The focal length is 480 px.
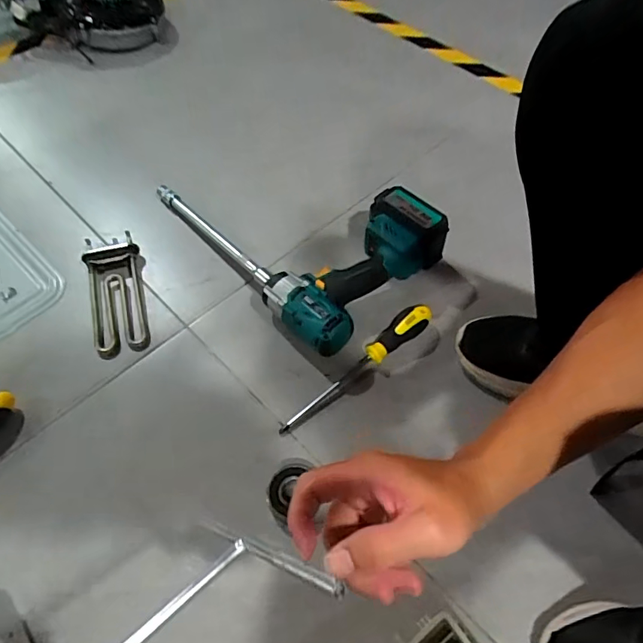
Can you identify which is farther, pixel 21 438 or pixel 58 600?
pixel 21 438

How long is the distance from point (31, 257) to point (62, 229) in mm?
61

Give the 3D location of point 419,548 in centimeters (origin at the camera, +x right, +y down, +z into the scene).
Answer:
(5.1, 11.8, 24.9)

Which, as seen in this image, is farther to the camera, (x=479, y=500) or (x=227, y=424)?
(x=227, y=424)

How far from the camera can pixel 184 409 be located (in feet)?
1.85

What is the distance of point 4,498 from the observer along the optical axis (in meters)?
0.51

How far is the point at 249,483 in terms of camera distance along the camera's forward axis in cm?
52.5

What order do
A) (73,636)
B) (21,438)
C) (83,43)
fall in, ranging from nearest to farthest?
(73,636), (21,438), (83,43)

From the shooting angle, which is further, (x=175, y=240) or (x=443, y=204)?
(x=443, y=204)

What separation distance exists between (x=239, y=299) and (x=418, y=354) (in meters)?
0.25

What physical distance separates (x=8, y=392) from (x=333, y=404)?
1.234 feet

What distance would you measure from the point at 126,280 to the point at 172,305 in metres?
0.07

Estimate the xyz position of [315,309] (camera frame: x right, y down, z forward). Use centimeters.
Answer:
(-0.8, -1.5, 58.6)

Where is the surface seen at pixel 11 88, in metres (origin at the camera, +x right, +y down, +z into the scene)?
(-0.554, -0.416, 0.857)

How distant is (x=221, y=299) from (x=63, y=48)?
677 millimetres

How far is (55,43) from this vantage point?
3.057ft

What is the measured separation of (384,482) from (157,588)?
33.3 cm

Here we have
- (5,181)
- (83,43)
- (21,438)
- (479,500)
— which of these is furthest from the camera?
(83,43)

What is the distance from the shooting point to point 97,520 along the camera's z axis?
500 millimetres

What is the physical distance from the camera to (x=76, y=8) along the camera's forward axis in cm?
93.5

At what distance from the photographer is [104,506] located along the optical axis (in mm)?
506

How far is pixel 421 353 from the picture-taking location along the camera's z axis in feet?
2.05

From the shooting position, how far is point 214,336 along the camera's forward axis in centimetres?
62.9
